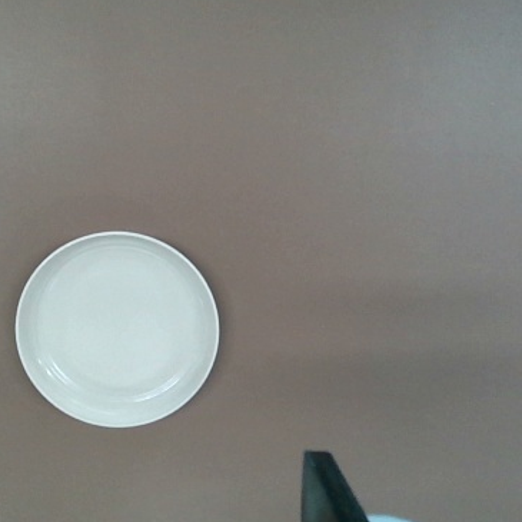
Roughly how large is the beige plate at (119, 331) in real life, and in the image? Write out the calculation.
Physical size ~ 19.9 cm
Edges: (15, 329), (219, 329)
Size in pixels = 219 - 15 = 204 px
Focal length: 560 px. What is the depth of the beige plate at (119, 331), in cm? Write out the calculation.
Depth = focal length * physical size / size in pixels = 560 * 19.9 / 204 = 54.6 cm
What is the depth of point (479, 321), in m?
0.562
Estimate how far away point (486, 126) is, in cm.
52.9
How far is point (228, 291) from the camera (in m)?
0.557
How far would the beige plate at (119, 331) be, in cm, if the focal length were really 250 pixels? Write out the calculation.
Depth = focal length * physical size / size in pixels = 250 * 19.9 / 204 = 24.4 cm
